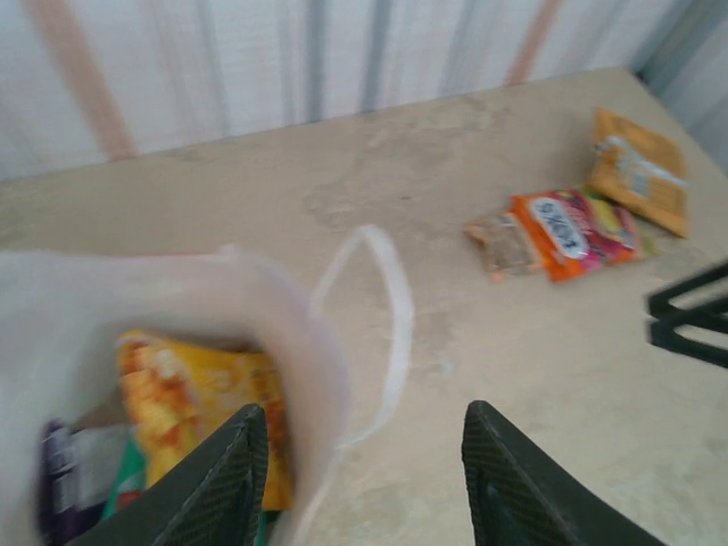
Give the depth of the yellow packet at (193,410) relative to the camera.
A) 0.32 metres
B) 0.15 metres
A) 0.32 metres
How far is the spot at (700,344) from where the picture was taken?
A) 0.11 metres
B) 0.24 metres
B) 0.24 metres
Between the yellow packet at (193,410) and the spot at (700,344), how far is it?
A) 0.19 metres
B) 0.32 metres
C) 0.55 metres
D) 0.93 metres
B) 0.32 metres
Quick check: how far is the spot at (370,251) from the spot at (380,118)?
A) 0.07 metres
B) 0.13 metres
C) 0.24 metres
C) 0.24 metres
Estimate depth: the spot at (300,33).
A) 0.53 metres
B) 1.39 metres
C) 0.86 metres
A) 0.53 metres
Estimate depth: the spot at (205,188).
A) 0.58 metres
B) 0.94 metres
A) 0.58 metres
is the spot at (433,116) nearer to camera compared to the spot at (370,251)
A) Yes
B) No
B) No
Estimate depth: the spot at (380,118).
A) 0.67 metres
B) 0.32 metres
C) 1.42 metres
A) 0.67 metres
